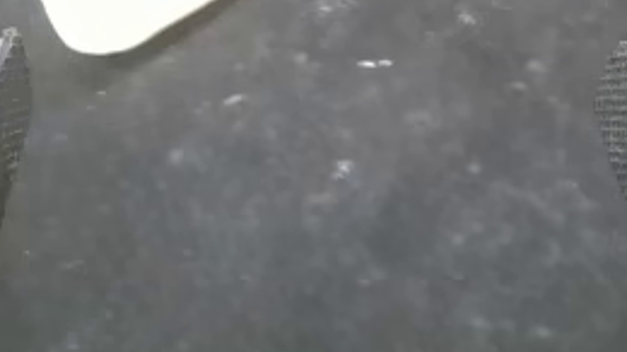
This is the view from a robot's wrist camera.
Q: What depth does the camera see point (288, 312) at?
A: 24.3 centimetres
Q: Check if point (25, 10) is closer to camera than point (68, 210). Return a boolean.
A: False
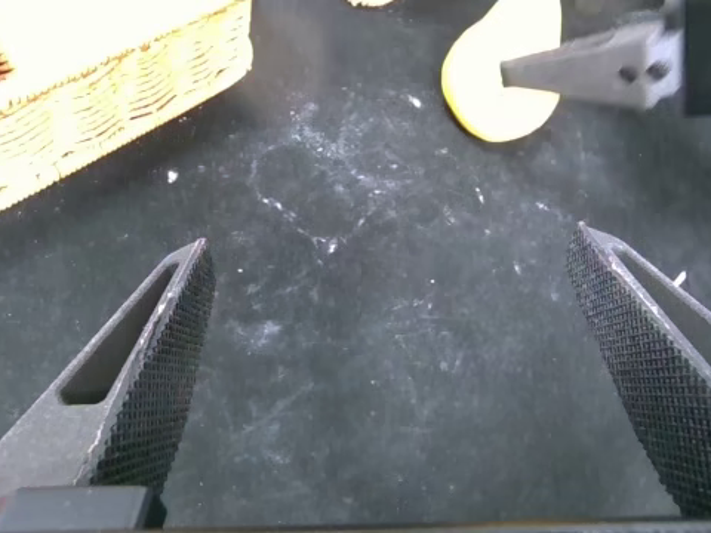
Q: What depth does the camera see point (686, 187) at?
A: 34.3 centimetres
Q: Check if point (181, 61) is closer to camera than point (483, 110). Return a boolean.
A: True
